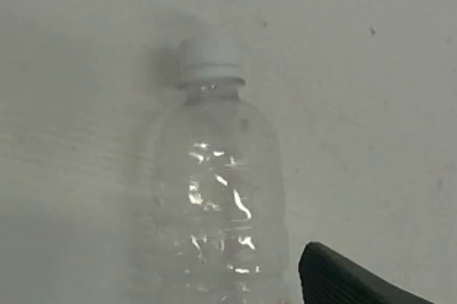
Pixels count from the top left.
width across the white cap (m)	0.034
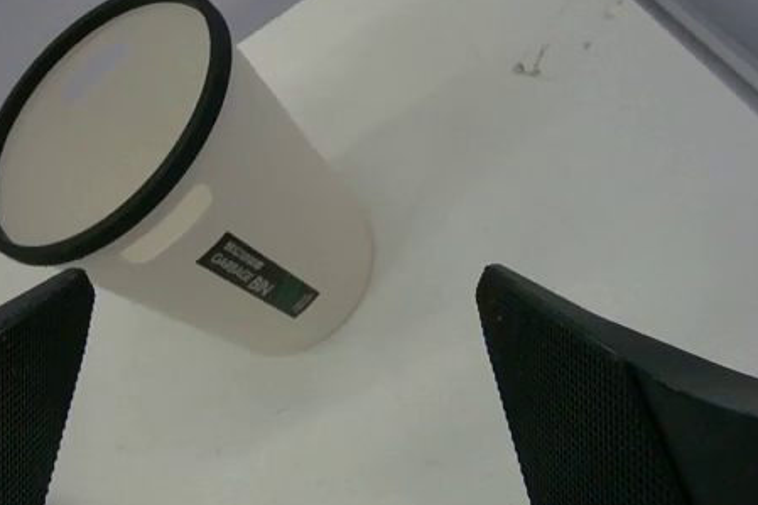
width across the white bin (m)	0.169
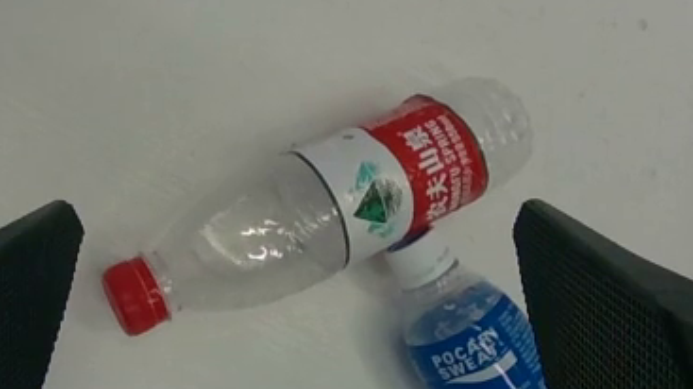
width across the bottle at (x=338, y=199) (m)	0.058
